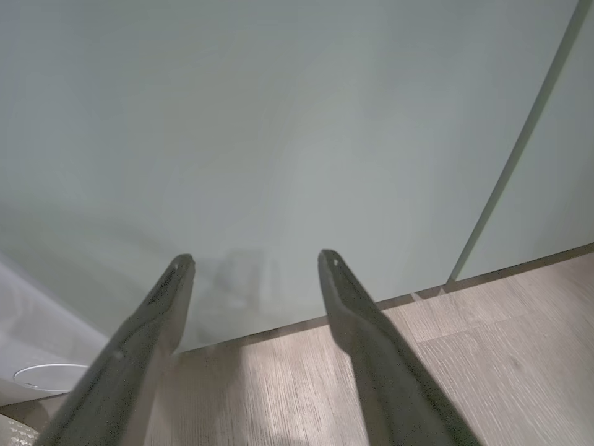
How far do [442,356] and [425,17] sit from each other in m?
0.439

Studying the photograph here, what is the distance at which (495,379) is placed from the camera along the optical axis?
42.9 centimetres

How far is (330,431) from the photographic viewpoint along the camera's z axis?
39.1 cm

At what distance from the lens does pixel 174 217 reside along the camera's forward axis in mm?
211

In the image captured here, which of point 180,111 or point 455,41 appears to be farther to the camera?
point 455,41

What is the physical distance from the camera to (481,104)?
222 mm

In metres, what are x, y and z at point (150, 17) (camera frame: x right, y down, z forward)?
(-0.065, -0.092, 0.124)

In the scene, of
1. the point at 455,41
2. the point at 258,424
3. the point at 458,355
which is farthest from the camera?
the point at 458,355

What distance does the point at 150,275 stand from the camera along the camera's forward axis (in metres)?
0.249

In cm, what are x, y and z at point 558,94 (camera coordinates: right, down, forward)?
(19.1, -9.4, 23.5)

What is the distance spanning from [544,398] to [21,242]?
23.36 inches

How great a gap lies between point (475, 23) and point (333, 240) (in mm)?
183

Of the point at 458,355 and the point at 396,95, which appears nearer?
the point at 396,95

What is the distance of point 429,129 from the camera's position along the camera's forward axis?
0.225m

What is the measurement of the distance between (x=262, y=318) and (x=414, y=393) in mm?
318

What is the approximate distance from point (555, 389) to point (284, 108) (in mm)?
502

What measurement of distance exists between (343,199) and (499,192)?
0.540ft

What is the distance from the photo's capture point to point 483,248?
1.268 ft

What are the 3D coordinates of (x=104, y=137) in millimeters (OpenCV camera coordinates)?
(-107, -47, 154)

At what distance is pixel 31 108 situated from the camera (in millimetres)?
130

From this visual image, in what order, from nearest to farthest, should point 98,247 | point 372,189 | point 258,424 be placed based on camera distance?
1. point 98,247
2. point 372,189
3. point 258,424

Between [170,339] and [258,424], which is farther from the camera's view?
[258,424]

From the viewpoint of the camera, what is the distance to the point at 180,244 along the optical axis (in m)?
0.232
